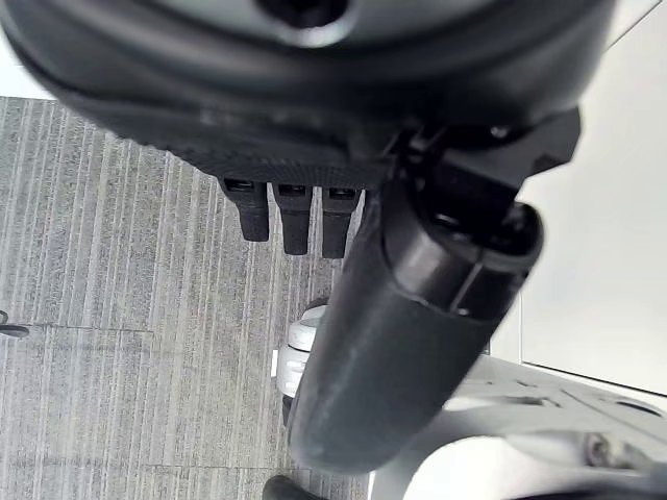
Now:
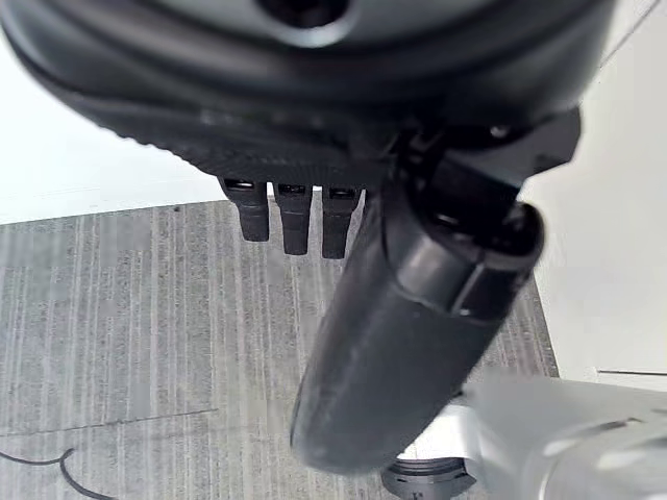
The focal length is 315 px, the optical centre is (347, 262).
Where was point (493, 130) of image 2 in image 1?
on the gripper
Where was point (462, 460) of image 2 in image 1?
hidden
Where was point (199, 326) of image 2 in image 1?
[145, 245]
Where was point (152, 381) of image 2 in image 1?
[88, 292]
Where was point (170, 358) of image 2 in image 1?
[110, 272]
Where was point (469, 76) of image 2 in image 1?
on the gripper
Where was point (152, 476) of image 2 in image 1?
[78, 383]
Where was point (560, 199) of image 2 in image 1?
[541, 189]
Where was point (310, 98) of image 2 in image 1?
on the gripper
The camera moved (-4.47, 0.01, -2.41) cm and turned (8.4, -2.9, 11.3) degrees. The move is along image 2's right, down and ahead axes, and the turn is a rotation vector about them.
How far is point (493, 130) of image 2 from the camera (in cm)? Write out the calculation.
Same point in image 1: it moves with the camera, so can't triangulate
Estimated depth ≈ 5.9 cm
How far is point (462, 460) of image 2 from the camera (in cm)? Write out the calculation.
Same point in image 1: hidden, so can't triangulate
Estimated depth ≈ 22.4 cm
